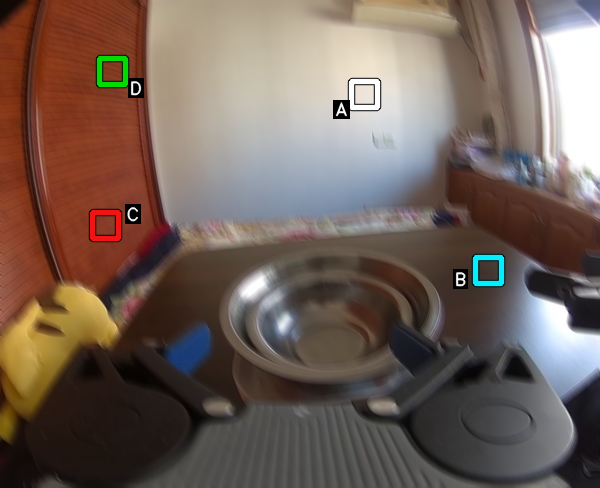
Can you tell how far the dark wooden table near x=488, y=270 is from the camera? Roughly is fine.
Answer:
Its depth is about 38 cm.
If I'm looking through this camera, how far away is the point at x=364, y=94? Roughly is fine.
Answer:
It's 189 cm away.
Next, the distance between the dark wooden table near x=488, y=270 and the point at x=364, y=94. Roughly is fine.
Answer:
approx 202 cm
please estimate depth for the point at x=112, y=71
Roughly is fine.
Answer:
Roughly 74 cm.
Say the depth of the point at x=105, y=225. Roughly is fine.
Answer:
Its depth is about 85 cm.
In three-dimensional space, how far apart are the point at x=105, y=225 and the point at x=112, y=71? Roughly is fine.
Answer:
roughly 66 cm
